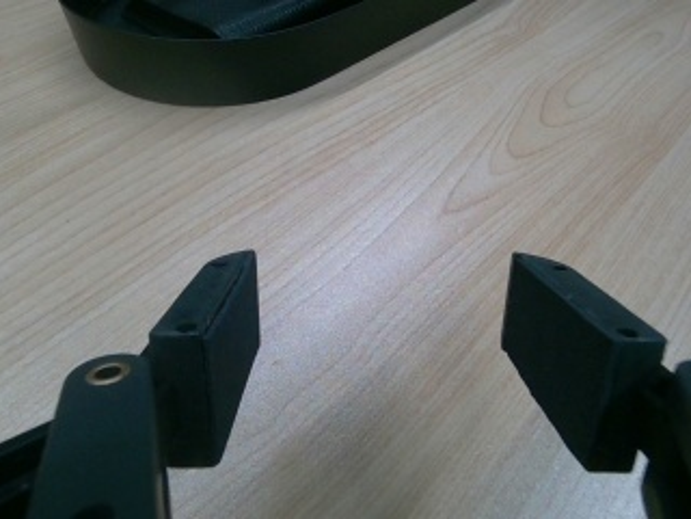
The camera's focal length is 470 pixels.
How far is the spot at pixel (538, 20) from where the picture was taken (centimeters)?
27.2 centimetres
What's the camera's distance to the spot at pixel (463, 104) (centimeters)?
21.8 centimetres
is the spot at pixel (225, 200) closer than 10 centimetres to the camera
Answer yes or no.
no
